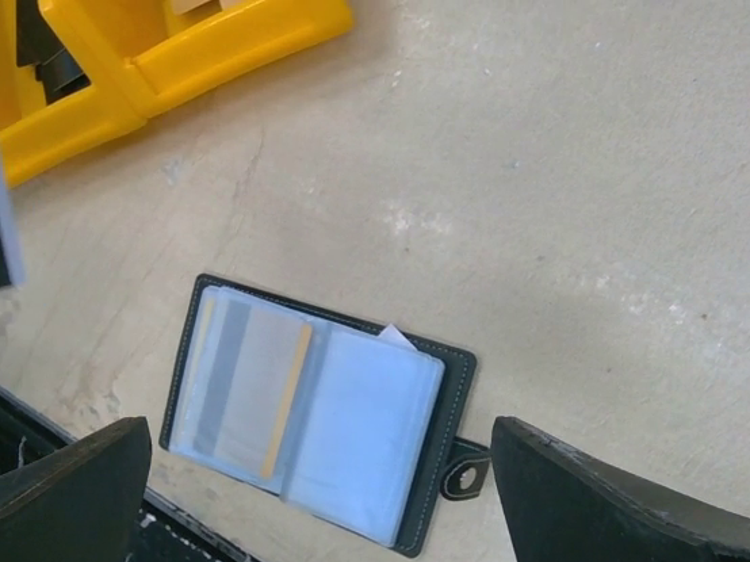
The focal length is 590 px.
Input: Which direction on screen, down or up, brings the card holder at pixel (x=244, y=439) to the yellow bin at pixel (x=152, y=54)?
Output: up
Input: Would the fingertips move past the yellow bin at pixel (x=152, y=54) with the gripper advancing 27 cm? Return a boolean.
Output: true
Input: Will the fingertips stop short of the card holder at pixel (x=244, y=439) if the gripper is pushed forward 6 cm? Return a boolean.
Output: true
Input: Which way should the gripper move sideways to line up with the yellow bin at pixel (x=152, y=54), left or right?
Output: left
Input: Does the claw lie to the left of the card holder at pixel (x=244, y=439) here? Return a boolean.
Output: false
